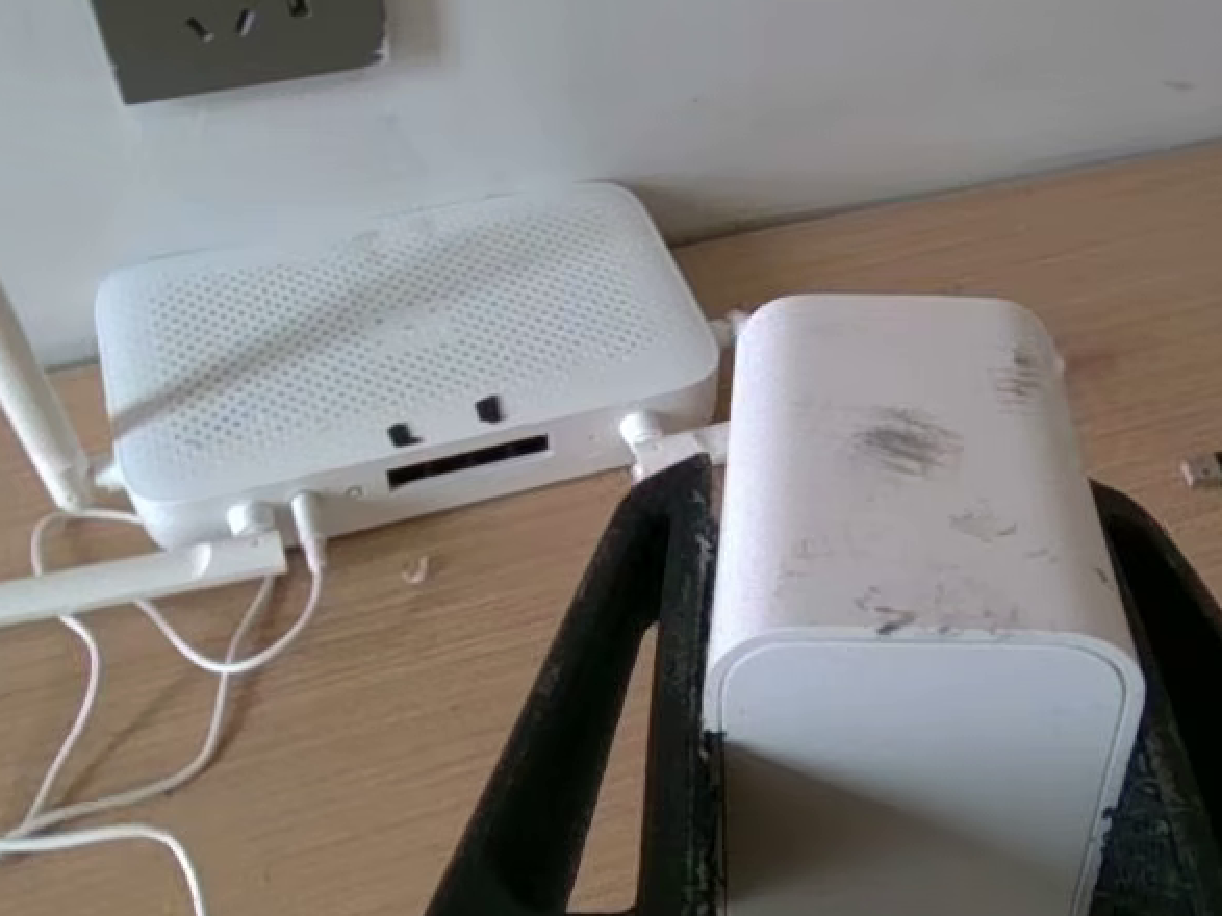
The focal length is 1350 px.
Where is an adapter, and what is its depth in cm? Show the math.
Location: (917, 677)
Endpoints: (704, 702), (1144, 709)
Span in the image = √((1144 − 704)² + (709 − 702)²) = 440 px
Real span ≈ 3.0 cm
Distance = focal length × real span ÷ span in the image = 1350 × 3.0 ÷ 440 = 9.2 cm
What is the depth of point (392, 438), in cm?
43.2
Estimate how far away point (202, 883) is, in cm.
36.8
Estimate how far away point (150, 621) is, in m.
0.421
